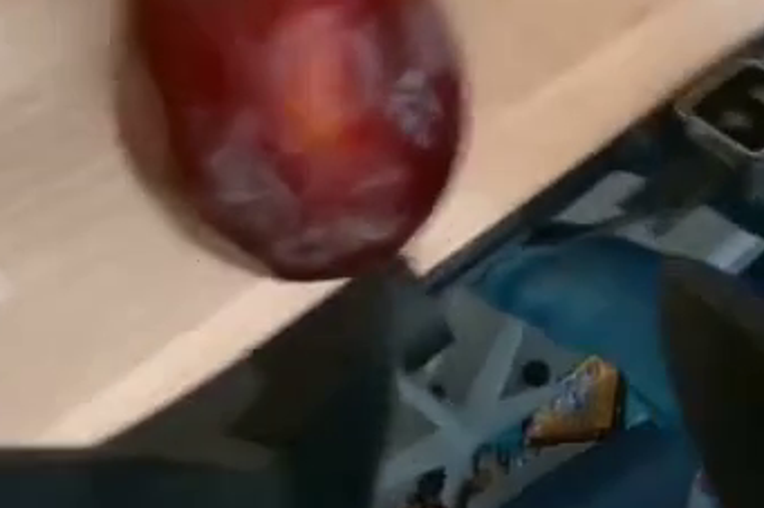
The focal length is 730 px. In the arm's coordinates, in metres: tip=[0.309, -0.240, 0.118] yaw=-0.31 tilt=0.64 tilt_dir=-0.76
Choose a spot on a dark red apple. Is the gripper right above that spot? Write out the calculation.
Dark red apple: at (294, 72)
Where the gripper would land: (381, 158)
Offset right in the image ≈ -0.012 m
Offset up in the image ≈ 0.019 m
Image right, in the arm's axes = (cos(yaw), sin(yaw)) = (cos(-0.31), sin(-0.31)) = (0.952, -0.305)
Image up, in the arm's axes = (-sin(yaw), cos(yaw)) = (0.305, 0.952)
Move = offset right × image right + offset up × image up = -0.012 × (0.952, -0.305) + 0.019 × (0.305, 0.952) = (-0.006, 0.022) m
Target = tip + move = (0.309, -0.240) + (-0.006, 0.022) = (0.303, -0.218) m
Distance to move = √((-0.006)² + 0.022²) = 0.023 m
Lined up (within 0.02 m)? 0.023 ≥ 0.02, so no
